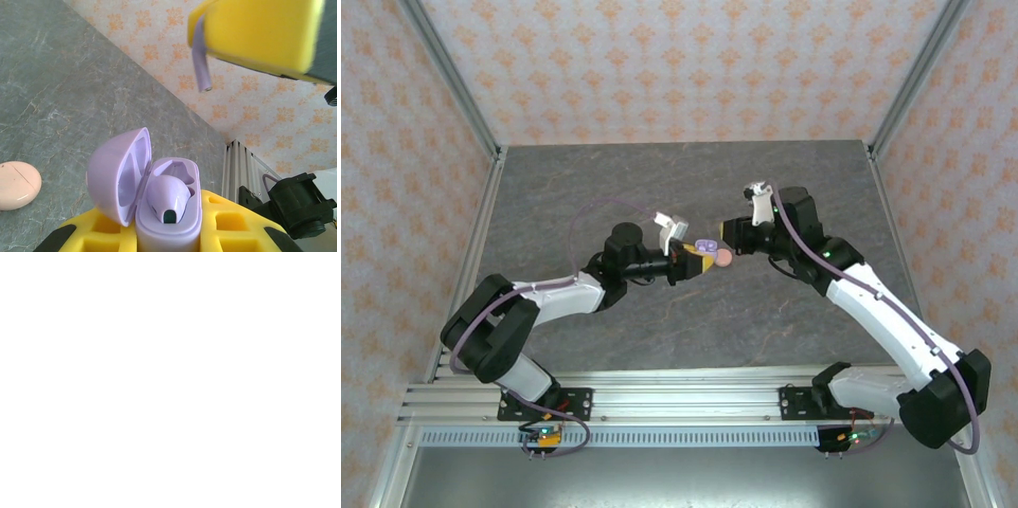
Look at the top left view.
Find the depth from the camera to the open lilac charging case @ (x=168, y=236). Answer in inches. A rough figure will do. Close to 2 in.
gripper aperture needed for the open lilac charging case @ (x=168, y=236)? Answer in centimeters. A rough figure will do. I'd put it at 4 cm.
